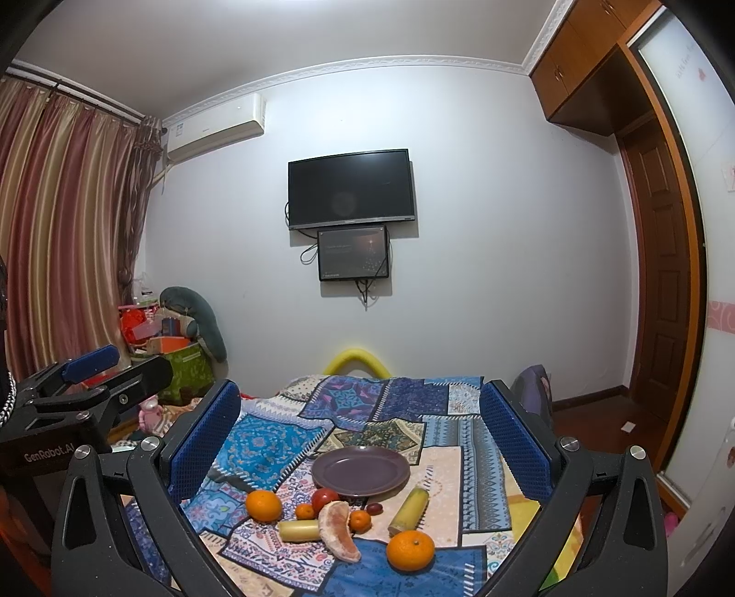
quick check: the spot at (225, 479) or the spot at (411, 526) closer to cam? the spot at (411, 526)
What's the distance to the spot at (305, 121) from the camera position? 5.2 feet
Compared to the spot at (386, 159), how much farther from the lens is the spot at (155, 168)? 0.9 feet
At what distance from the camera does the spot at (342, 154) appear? 4.9 feet
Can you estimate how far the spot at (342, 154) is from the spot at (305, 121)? 1.4 feet
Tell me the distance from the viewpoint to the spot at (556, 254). 4.7 feet
